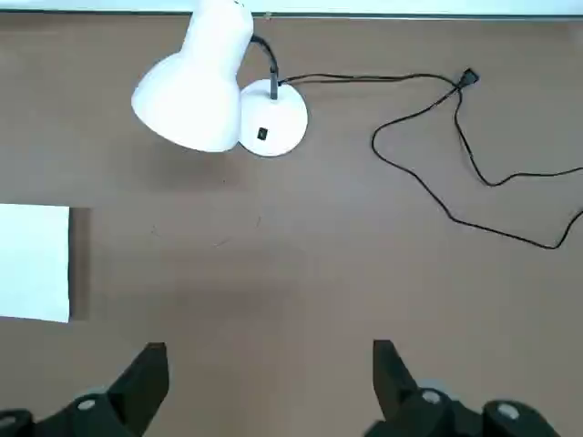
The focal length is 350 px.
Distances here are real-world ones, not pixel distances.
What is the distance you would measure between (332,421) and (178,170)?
55.6 centimetres

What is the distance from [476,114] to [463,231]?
0.221m

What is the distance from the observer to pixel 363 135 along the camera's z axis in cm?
65.7

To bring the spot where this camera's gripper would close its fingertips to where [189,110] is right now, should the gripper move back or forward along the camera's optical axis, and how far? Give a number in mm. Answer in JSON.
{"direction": "forward", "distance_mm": 174}

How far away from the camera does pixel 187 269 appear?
0.661 meters

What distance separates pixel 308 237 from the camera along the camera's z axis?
66.1 cm

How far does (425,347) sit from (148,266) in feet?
1.792

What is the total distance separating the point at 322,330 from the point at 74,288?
1.558 feet

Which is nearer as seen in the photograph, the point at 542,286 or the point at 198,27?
the point at 198,27

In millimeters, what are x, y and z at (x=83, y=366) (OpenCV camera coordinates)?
(-395, 277, 660)

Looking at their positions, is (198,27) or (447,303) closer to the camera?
(198,27)

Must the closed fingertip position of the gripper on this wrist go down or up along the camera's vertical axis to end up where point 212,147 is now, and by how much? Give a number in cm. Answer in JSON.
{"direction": "up", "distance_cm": 12.7}

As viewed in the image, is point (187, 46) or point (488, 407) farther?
point (187, 46)

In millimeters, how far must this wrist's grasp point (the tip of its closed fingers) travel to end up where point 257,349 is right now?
545

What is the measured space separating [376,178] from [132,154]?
45.8 cm

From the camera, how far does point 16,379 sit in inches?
25.90

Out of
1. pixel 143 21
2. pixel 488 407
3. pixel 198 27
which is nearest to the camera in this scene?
pixel 488 407

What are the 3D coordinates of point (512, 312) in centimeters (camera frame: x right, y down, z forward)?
(41.8, 17.7, 66.6)

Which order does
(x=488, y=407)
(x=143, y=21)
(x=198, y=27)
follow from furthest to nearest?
(x=143, y=21) → (x=198, y=27) → (x=488, y=407)

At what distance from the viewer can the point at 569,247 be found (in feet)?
2.180

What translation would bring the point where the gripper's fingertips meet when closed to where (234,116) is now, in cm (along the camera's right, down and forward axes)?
(-5.1, -16.1, 20.4)

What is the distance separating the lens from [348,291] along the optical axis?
663mm

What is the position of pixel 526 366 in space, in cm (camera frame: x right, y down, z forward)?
(44.8, 28.0, 66.8)

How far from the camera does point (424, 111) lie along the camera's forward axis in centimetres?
65.6

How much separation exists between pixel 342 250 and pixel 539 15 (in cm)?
56.4

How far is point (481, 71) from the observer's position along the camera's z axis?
0.653 meters

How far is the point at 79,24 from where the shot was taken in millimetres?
651
